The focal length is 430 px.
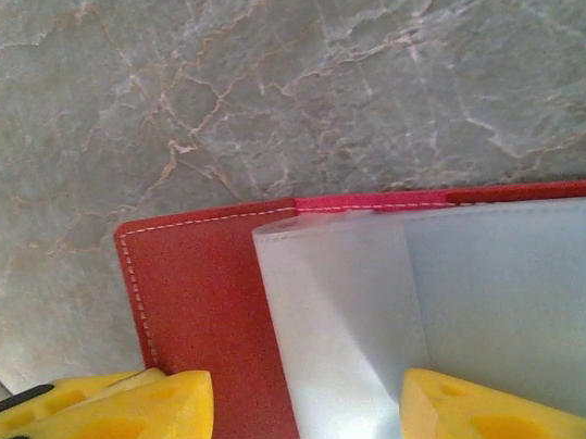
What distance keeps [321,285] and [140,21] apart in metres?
0.105

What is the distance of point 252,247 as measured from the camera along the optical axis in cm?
11.7

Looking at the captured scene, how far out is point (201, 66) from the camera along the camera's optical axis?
0.125 m

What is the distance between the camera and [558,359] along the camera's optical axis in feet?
0.240

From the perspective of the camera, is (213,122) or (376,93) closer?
(376,93)

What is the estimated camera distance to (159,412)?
7.1 cm

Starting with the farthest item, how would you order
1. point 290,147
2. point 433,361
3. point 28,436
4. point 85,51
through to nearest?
point 85,51, point 290,147, point 433,361, point 28,436

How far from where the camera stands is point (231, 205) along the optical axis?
0.119m

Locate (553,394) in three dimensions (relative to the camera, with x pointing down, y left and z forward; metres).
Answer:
(0.032, -0.048, 0.075)

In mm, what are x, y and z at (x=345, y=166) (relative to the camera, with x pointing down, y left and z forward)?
(-13, -12, 101)

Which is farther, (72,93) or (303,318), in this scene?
(72,93)

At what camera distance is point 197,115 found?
13.1 cm

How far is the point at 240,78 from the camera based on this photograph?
4.58 inches

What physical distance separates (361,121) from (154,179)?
0.089 metres

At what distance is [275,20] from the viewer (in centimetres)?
10.4

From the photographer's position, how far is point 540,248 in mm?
72

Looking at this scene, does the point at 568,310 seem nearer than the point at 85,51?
Yes

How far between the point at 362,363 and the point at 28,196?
8.81 inches

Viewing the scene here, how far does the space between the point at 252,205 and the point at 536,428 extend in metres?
0.081

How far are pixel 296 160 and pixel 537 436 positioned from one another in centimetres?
7.7

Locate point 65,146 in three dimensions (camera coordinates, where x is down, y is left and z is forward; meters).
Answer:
(-0.033, 0.103, 0.195)

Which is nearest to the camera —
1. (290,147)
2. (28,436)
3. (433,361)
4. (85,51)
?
(28,436)
